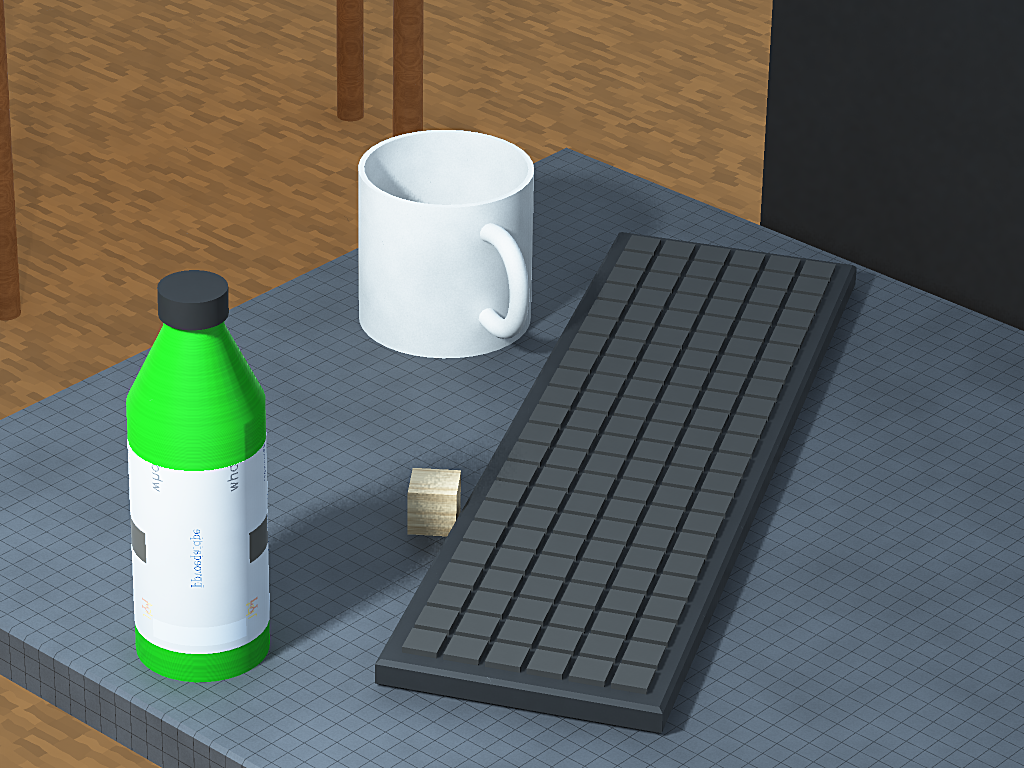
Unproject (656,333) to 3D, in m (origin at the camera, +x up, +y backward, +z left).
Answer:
(0.026, -1.881, -0.073)

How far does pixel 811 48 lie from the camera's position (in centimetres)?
222.8

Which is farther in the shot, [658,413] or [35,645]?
[658,413]

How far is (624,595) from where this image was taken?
1.667 metres

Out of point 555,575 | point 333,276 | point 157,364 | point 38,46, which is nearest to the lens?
point 157,364

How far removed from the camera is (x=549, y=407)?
1.814m

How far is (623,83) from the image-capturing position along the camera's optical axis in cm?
393.0

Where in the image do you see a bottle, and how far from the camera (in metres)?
(198,492), 1.583 metres

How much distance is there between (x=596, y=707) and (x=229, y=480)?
0.187m

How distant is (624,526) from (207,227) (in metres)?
1.949

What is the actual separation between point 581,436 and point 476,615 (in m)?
0.167

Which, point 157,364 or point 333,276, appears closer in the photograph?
point 157,364

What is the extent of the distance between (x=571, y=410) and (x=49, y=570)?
0.906 feet

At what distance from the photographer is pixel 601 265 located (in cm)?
195.4

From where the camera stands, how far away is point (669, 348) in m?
1.868

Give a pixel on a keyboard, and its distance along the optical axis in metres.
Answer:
[623,486], 1.750 metres

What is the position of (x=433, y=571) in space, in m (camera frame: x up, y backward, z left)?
(-0.085, -1.687, 0.036)

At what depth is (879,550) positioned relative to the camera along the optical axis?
68.34 inches

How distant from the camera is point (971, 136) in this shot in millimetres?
2168
